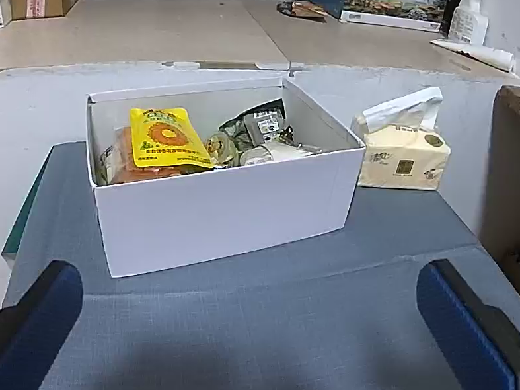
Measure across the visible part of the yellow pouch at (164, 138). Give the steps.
Actual span ≈ 8.0 cm
Opposite edges: (131, 138), (199, 138)
Span in pixels = 199 − 131 = 68 px
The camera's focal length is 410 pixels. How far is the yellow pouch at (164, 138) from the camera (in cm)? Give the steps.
Distance from the camera = focal length × actual span ÷ span in pixels = 410 × 8.0 ÷ 68 = 48.2 cm
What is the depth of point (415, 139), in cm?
54.5
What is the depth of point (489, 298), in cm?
39.7
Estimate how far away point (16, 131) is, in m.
0.574
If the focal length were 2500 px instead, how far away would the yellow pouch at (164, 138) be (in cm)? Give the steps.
Distance from the camera = focal length × actual span ÷ span in pixels = 2500 × 8.0 ÷ 68 = 294.1 cm
